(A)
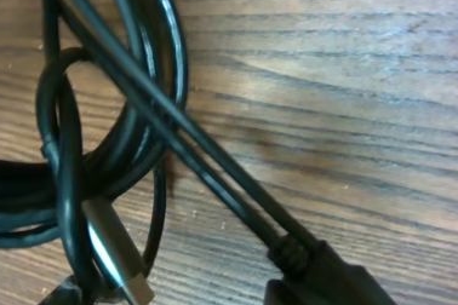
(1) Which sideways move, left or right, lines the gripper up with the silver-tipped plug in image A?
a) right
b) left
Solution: b) left
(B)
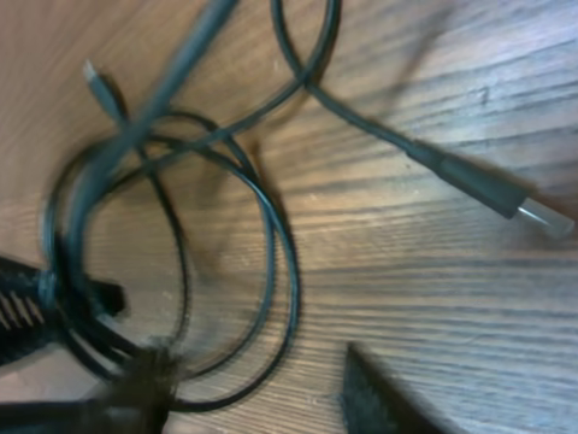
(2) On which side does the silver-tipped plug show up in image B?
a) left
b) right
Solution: b) right
